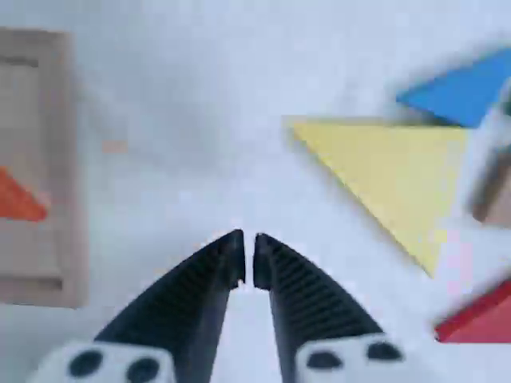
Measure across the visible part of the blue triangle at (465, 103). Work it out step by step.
True span ~ 2.3 cm
Opposite edges: (451, 68), (475, 126)
Apparent span = sqrt((475 - 451)**2 + (126 - 68)**2) = 63 px
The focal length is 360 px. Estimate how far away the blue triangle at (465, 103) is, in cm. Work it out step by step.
Depth = focal length * true span / apparent span = 360 * 2.3 / 63 = 13.1 cm
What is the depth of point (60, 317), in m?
0.175
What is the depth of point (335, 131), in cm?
13.5
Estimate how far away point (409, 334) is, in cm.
17.4
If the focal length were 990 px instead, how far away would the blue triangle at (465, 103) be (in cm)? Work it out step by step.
Depth = focal length * true span / apparent span = 990 * 2.3 / 63 = 36.1 cm
